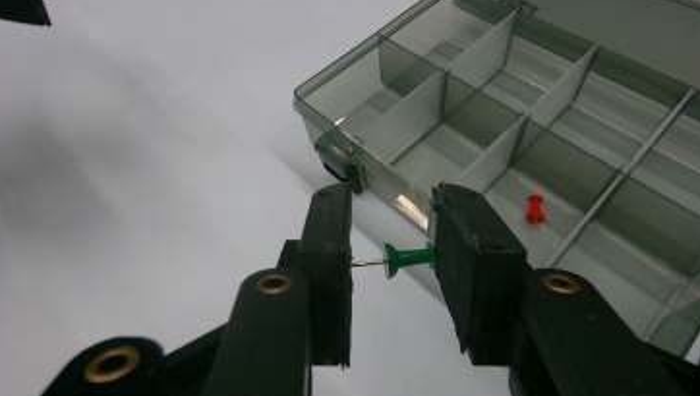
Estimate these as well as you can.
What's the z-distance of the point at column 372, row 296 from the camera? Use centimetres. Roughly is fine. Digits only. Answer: 20
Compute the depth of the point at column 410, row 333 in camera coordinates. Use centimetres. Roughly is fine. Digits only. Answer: 19
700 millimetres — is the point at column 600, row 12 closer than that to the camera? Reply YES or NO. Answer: YES
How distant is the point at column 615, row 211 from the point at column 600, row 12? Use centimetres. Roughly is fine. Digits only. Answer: 17
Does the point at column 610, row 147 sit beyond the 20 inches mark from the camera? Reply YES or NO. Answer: NO
